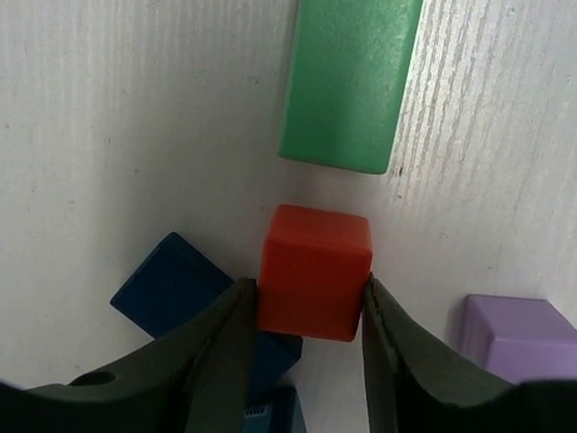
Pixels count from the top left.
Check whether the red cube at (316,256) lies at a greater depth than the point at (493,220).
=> No
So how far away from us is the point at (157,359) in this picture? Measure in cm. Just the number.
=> 8.7
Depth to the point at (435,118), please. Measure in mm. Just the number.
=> 153
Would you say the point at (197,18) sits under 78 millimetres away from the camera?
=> No
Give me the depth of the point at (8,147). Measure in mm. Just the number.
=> 169
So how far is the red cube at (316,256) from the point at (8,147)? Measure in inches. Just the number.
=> 4.4
